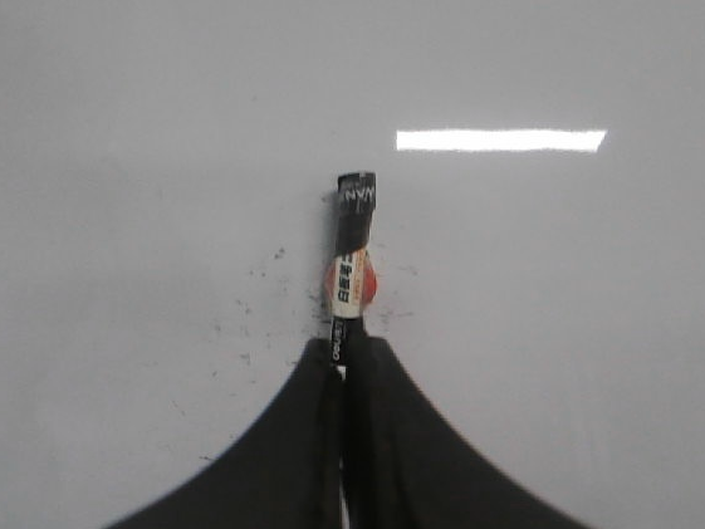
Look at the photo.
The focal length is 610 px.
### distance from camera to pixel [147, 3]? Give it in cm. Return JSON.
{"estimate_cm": 33.1}

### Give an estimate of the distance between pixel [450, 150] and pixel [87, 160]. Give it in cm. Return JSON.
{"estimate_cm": 20.2}

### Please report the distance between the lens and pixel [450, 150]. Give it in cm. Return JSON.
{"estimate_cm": 34.1}

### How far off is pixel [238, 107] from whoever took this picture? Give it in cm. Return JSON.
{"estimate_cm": 33.8}

